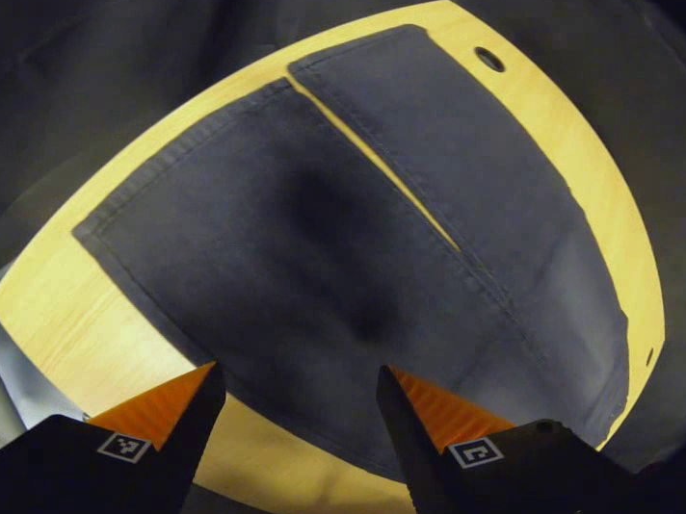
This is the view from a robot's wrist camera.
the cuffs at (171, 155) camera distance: 14.2cm.
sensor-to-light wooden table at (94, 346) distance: 11.9cm.
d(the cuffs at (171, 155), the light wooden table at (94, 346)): 12.9cm.
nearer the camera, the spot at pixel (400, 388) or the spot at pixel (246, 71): The spot at pixel (400, 388).
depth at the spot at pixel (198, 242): 14.5cm.
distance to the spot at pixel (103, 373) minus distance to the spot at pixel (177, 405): 2.9cm.
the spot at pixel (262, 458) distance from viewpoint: 14.5cm.
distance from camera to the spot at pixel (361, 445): 16.0cm.
